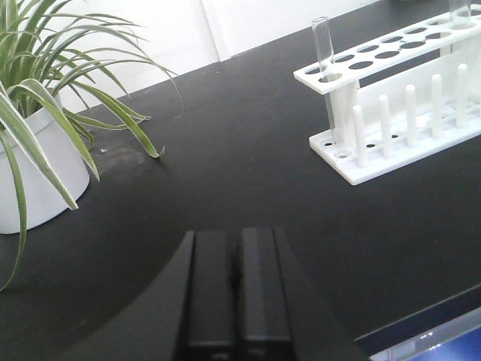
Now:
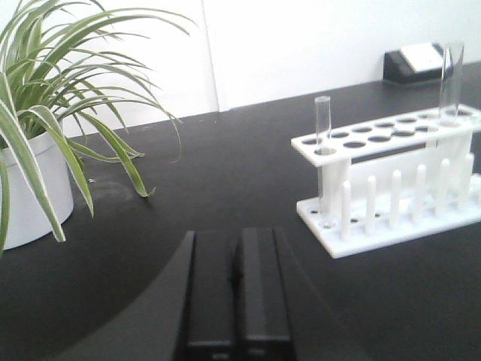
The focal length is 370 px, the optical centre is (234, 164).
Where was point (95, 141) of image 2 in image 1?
[101, 112]
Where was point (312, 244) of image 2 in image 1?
[329, 176]
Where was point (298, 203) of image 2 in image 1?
[311, 138]
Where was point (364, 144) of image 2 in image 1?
[371, 62]
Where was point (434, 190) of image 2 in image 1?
[453, 100]
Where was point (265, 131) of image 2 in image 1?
[269, 73]
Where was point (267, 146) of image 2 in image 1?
[273, 87]
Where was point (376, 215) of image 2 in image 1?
[394, 136]
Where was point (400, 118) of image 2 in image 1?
[409, 29]
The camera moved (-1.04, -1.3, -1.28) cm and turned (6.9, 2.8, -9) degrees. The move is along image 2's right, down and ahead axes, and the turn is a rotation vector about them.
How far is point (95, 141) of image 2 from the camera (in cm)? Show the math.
Match in image 1: (101, 112)
Lens distortion: small
With the camera's turn undone = (101, 112) rotated by (-6.9, -2.8, 9) degrees = (89, 135)
Disparity in x = 89 - 95 = -6 px, too small to triangulate
Depth by eye ~ 81.9 cm
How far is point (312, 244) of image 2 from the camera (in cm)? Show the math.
Match in image 1: (329, 176)
Lens distortion: small
With the camera's turn undone = (329, 176) rotated by (-6.9, -2.8, 9) degrees = (305, 234)
Disparity in y = 234 - 244 = -10 px
Pixels from centre = 234 - 164 = 70 px
Depth = (focal length * move down - pixels from centre * move ahead) / disparity = (370 * (-1.3) - 70 * (-1.28)) / (-10) = (-481 - (-89.6)) / (-10) = -391.4 / (-10) = 39.1 cm
